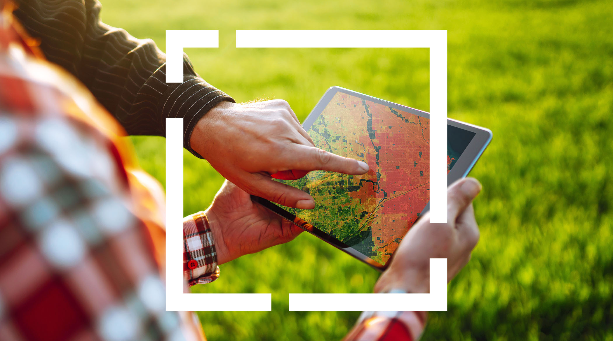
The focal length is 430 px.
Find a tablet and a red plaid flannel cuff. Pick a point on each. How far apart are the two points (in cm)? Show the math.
Tablet: pixel (388, 178), depth: about 43.2 cm
Red plaid flannel cuff: pixel (198, 250), depth: about 47.5 cm
Offset in the image plane: about 21.7 cm
Depth offset = 47.5 - 43.2 = 4.3 cm
Total distance = sqrt(offset in the image plane^2 + depth offset^2) = sqrt(21.7^2 + 4.3^2) = 22.1 cm
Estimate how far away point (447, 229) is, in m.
0.35
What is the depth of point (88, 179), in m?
0.19
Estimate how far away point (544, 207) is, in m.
0.67
